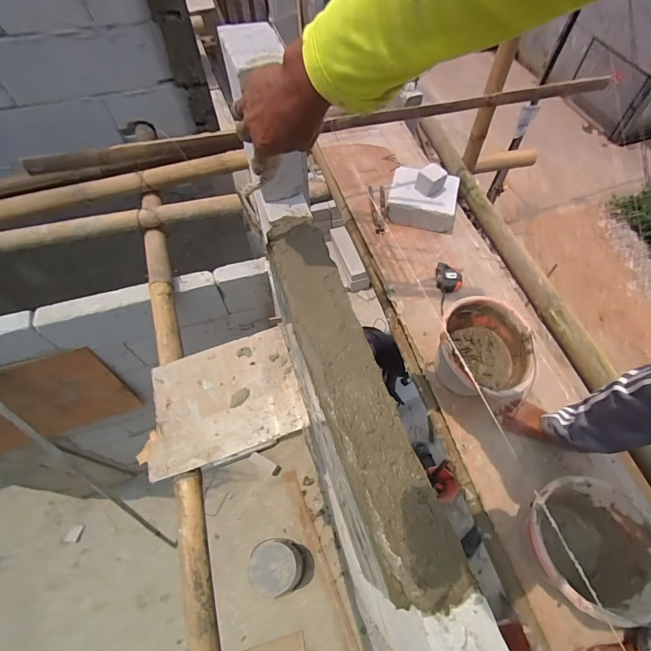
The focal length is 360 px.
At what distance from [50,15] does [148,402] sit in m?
1.527

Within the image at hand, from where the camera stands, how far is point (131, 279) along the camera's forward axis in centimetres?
244.9

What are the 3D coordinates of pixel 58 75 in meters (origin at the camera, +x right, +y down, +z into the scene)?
(-1.024, -0.952, 1.646)

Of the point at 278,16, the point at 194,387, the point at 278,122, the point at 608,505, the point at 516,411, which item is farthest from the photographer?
the point at 194,387

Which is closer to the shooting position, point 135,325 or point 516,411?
point 516,411

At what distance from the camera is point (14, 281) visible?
6.952 ft

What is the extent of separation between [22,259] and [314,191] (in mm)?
1650

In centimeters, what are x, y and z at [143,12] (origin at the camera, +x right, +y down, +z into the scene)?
(-66.7, -116.0, 158.5)

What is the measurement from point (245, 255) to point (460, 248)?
1791mm

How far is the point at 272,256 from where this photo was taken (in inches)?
24.36

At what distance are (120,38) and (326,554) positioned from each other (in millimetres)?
2851

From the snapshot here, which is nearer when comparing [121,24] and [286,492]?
[121,24]

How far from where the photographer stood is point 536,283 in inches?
45.16

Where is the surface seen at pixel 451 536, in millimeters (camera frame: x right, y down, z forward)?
(142, 238, 367)

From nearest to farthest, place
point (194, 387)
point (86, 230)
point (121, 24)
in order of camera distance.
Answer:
1. point (194, 387)
2. point (86, 230)
3. point (121, 24)

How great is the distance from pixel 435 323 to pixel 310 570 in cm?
220.7

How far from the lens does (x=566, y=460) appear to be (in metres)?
0.809

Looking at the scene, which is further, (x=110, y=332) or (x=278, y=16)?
(x=110, y=332)

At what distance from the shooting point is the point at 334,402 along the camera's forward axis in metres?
0.463

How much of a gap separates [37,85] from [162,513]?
7.633ft

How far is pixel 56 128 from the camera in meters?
1.821

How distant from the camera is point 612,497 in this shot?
633mm

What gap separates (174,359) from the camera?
3.760 feet
